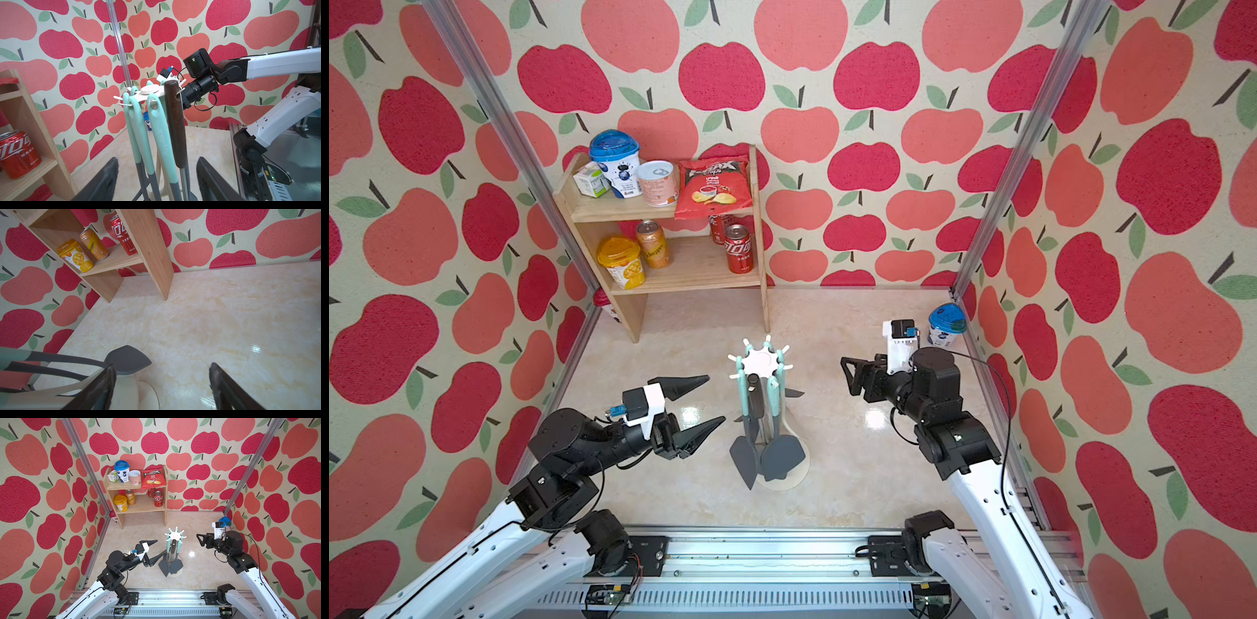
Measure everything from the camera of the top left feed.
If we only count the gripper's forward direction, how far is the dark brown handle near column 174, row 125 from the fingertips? It's 4.4 centimeters.
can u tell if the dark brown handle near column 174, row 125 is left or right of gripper For the dark brown handle near column 174, row 125, it's right.
